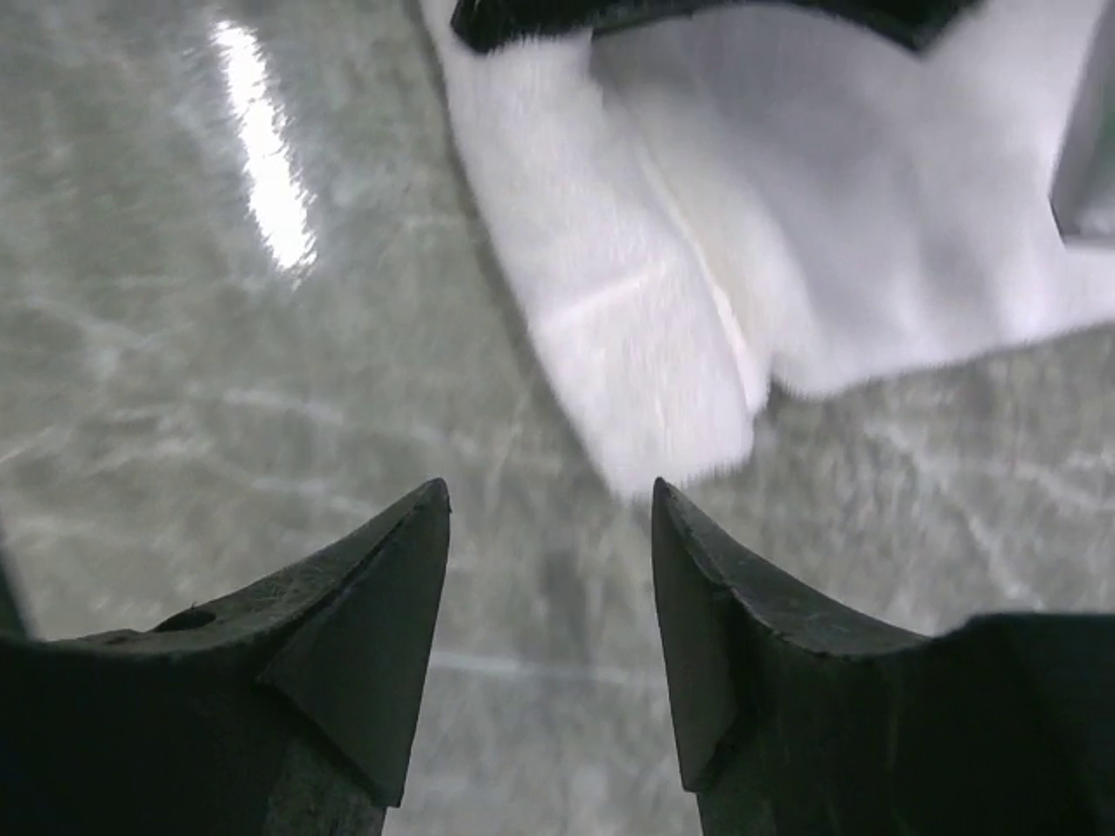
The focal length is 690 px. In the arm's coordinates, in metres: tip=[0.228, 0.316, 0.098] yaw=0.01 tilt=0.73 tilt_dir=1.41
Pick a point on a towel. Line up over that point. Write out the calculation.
Towel: at (737, 201)
Spot straight below the gripper: (521, 427)
Offset right in the picture ≈ 0.073 m
Offset up in the picture ≈ 0.075 m
Picture right, in the arm's axes = (cos(yaw), sin(yaw)) = (cos(0.01), sin(0.01)) = (1.000, 0.010)
Picture up, in the arm's axes = (-sin(yaw), cos(yaw)) = (-0.010, 1.000)
Move = offset right × picture right + offset up × picture up = 0.073 × (1.000, 0.010) + 0.075 × (-0.010, 1.000) = (0.072, 0.076) m
Goal = tip + move = (0.228, 0.316) + (0.072, 0.076) = (0.300, 0.392) m
Distance to move = √(0.072² + 0.076²) = 0.105 m
Lined up already (within 0.02 m)? 0.105 ≥ 0.02, so no
